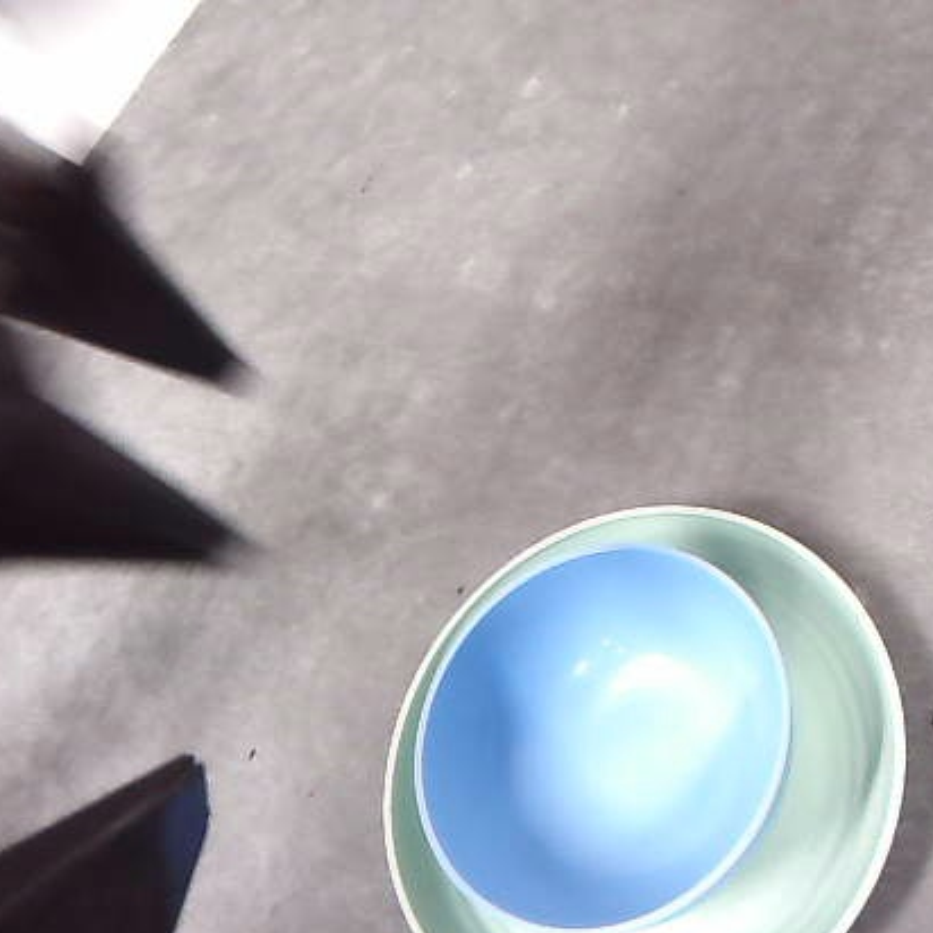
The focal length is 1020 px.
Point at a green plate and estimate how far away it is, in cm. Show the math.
Pixel: (834, 748)
Endpoints: (386, 780), (904, 780)
Size in the image = 904 − 386 = 518 px
Physical size ≈ 19.2 cm
Distance from the camera = focal length × physical size ÷ size in the image = 1020 × 19.2 ÷ 518 = 37.8 cm
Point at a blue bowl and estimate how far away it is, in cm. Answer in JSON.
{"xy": [596, 737], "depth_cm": 39.9}
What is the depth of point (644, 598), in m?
0.386
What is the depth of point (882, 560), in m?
0.391
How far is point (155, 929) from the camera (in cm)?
11.1
